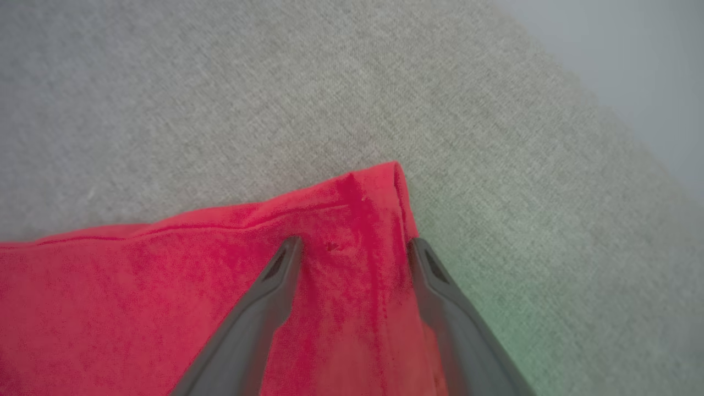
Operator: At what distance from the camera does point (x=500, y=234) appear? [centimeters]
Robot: 12.1 centimeters
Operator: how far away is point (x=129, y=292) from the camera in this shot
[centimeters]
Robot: 10.4 centimeters
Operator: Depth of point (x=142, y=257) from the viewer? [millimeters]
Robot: 106 millimeters
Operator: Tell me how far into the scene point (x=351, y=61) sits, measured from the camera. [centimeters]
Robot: 13.0 centimeters
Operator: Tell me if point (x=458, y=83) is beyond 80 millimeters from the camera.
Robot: yes
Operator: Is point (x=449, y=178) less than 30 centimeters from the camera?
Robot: yes
